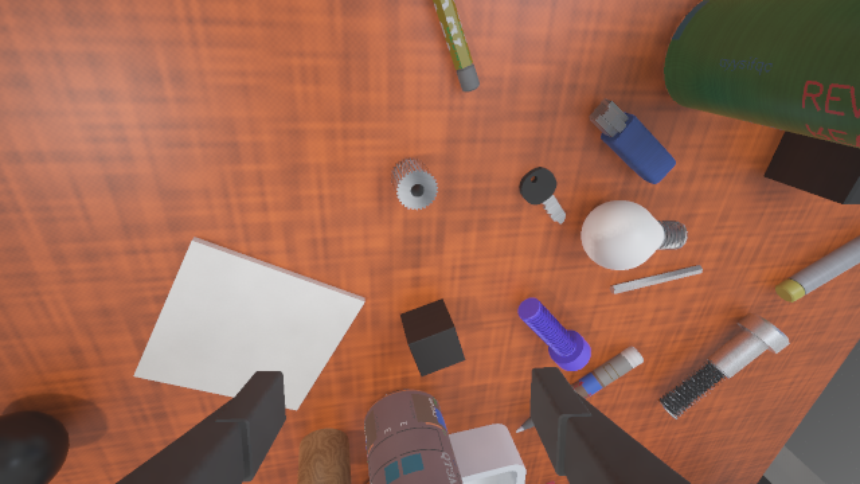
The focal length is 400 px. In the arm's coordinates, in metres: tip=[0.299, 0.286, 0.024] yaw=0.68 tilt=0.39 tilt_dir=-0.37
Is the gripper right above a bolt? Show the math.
Bolt: at (555, 336)
Where the gripper would land: (377, 256)
Offset right in the picture ≈ 0.105 m
Offset up in the picture ≈ -0.061 m
Picture right, in the arm's axes = (cos(yaw), sin(yaw)) = (cos(0.68), sin(0.68)) = (0.778, 0.629)
Picture up, in the arm's axes = (-sin(yaw), cos(yaw)) = (-0.629, 0.778)
Move = offset right · picture right + offset up · picture up = 0.105 · (0.778, 0.629) + (-0.061) · (-0.629, 0.778) = (0.120, 0.019) m
Target = tip + move = (0.299, 0.286) + (0.120, 0.019) = (0.419, 0.305) m
Length of the move = √(0.120² + 0.019²) = 0.121 m
Lined up (within 0.02 m)? 0.121 ≥ 0.02, so no
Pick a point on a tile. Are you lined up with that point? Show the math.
Tile: at (245, 324)
Where the gripper would land: (377, 256)
Offset right in the picture ≈ -0.073 m
Offset up in the picture ≈ -0.031 m
Picture right, in the arm's axes = (cos(yaw), sin(yaw)) = (cos(0.68), sin(0.68)) = (0.778, 0.629)
Picture up, in the arm's axes = (-sin(yaw), cos(yaw)) = (-0.629, 0.778)
Move = offset right · picture right + offset up · picture up = -0.073 · (0.778, 0.629) + (-0.031) · (-0.629, 0.778) = (-0.037, -0.070) m
Target = tip + move = (0.299, 0.286) + (-0.037, -0.070) = (0.262, 0.216) m
Length of the move = √((-0.037)² + (-0.070)²) = 0.079 m
Lined up (within 0.02 m)? 0.079 ≥ 0.02, so no
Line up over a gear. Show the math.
Gear: at (410, 176)
Where the gripper would land: (377, 256)
Offset right in the picture ≈ 0.015 m
Offset up in the picture ≈ 0.051 m
Picture right, in the arm's axes = (cos(yaw), sin(yaw)) = (cos(0.68), sin(0.68)) = (0.778, 0.629)
Picture up, in the arm's axes = (-sin(yaw), cos(yaw)) = (-0.629, 0.778)
Move = offset right · picture right + offset up · picture up = 0.015 · (0.778, 0.629) + 0.051 · (-0.629, 0.778) = (-0.020, 0.049) m
Target = tip + move = (0.299, 0.286) + (-0.020, 0.049) = (0.279, 0.335) m
Length of the move = √((-0.020)² + 0.049²) = 0.053 m
Lined up before moving (within 0.02 m)? 0.053 ≥ 0.02, so no
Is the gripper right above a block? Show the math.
Block: at (432, 338)
Where the gripper would land: (377, 256)
Offset right in the picture ≈ 0.024 m
Offset up in the picture ≈ -0.039 m
Picture right, in the arm's axes = (cos(yaw), sin(yaw)) = (cos(0.68), sin(0.68)) = (0.778, 0.629)
Picture up, in the arm's axes = (-sin(yaw), cos(yaw)) = (-0.629, 0.778)
Move = offset right · picture right + offset up · picture up = 0.024 · (0.778, 0.629) + (-0.039) · (-0.629, 0.778) = (0.043, -0.015) m
Target = tip + move = (0.299, 0.286) + (0.043, -0.015) = (0.342, 0.271) m
Length of the move = √(0.043² + (-0.015)²) = 0.046 m
Lined up (within 0.02 m)? 0.046 ≥ 0.02, so no
